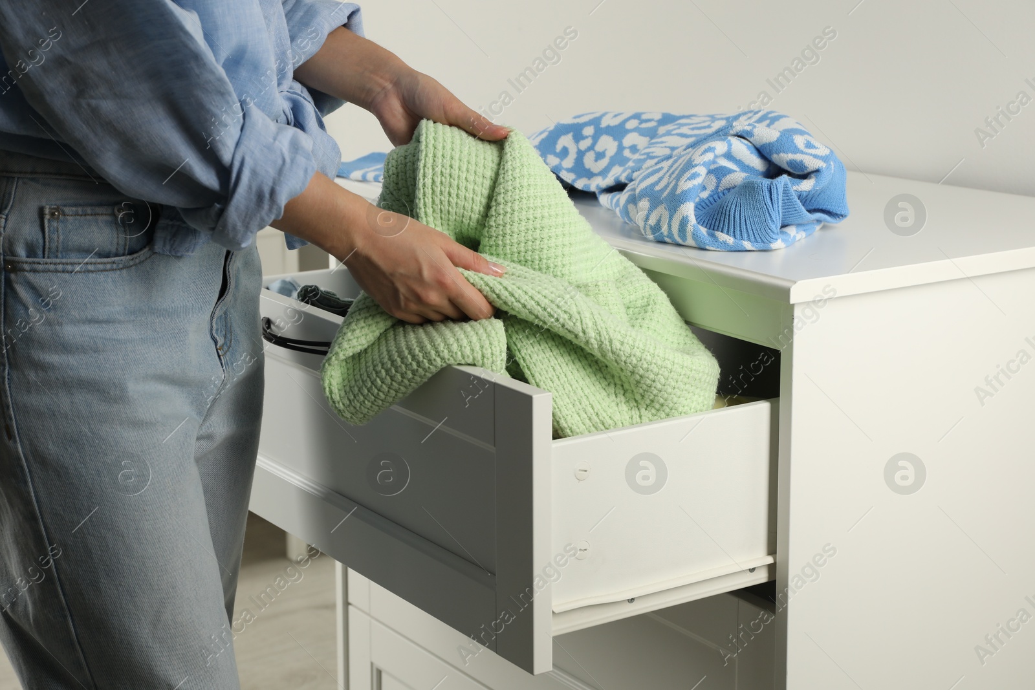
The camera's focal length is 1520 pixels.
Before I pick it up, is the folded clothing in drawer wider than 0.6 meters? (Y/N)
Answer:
N.
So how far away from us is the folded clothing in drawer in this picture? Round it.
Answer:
1.3 meters.
